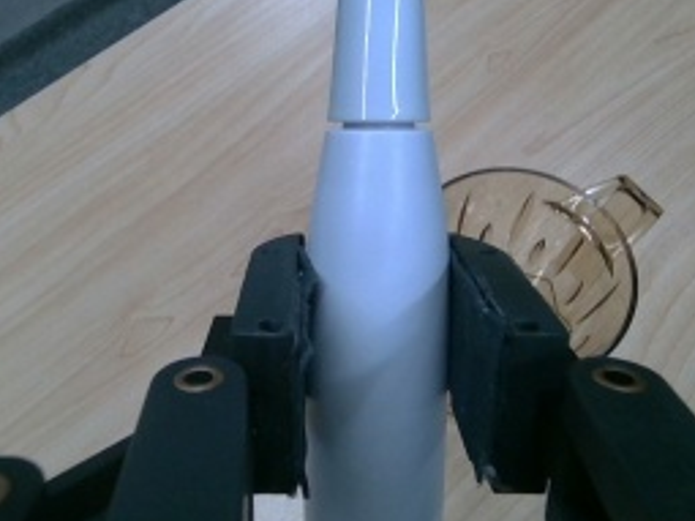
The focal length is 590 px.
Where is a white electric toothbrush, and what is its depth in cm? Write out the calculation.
Location: (380, 249)
Opposite edges: (309, 250), (448, 251)
Span in pixels = √((448 − 309)² + (251 − 250)²) = 139 px
Real span ≈ 2.2 cm
Distance = focal length × real span / span in pixels = 590 × 2.2 / 139 = 9.3 cm
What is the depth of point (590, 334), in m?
0.215
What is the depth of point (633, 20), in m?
0.364
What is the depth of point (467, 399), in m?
0.087
